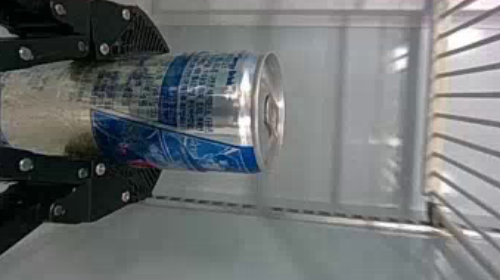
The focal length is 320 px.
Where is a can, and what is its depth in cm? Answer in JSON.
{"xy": [164, 112], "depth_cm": 12.5}
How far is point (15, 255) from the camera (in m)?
0.197
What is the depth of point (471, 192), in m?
0.289
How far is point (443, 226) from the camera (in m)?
0.259
